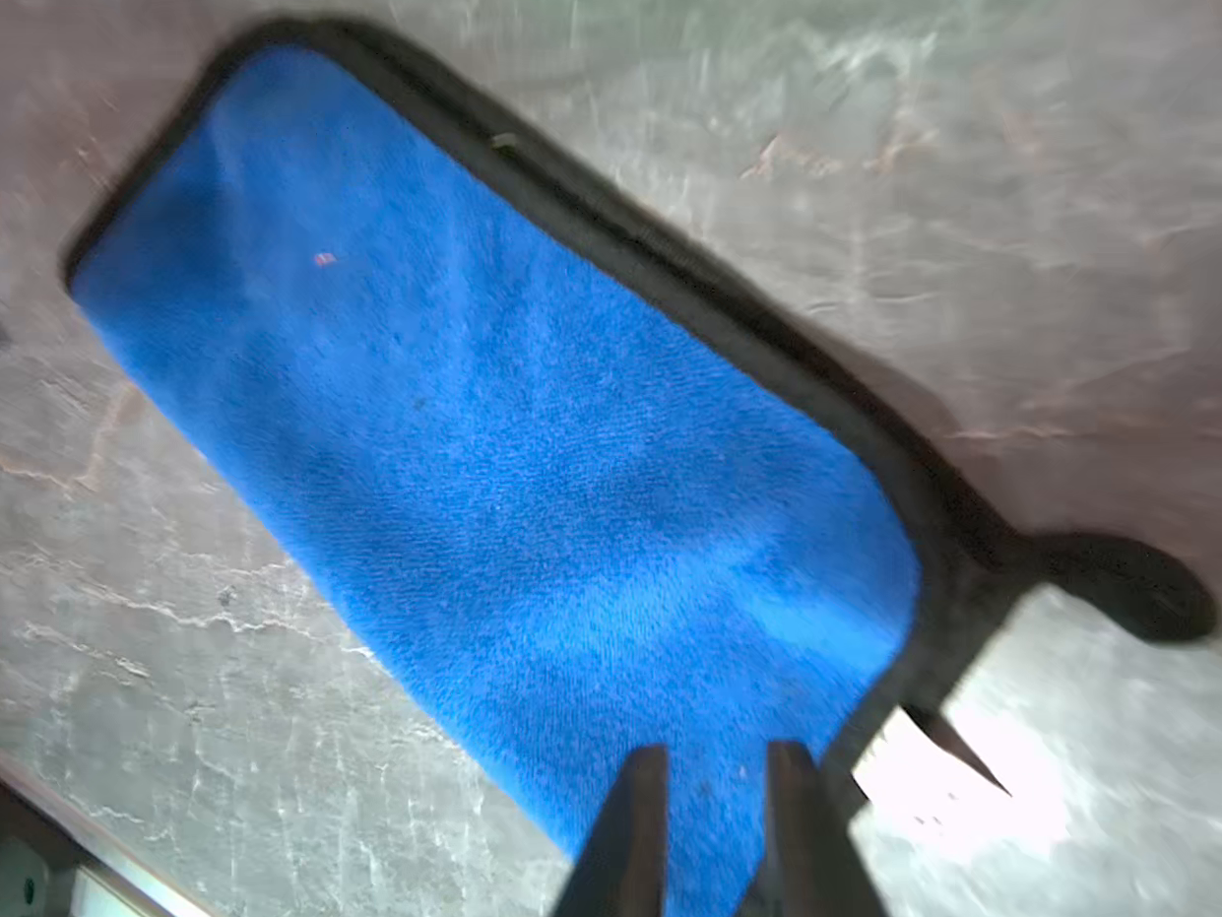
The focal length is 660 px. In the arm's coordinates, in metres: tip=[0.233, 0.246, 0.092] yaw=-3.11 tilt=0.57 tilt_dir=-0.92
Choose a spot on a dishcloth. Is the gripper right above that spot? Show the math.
Dishcloth: at (511, 442)
Where the gripper would land: (819, 622)
Offset right in the image ≈ -0.094 m
Offset up in the image ≈ 0.041 m
Image right, in the arm's axes = (cos(yaw), sin(yaw)) = (cos(-3.11), sin(-3.11)) = (-1.000, -0.032)
Image up, in the arm's axes = (-sin(yaw), cos(yaw)) = (0.032, -1.000)
Move = offset right × image right + offset up × image up = -0.094 × (-1.000, -0.032) + 0.041 × (0.032, -1.000) = (0.095, -0.038) m
Target = tip + move = (0.233, 0.246) + (0.095, -0.038) = (0.328, 0.208) m
Length of the move = √(0.095² + (-0.038)²) = 0.102 m
Lined up (within 0.02 m)? 0.102 ≥ 0.02, so no
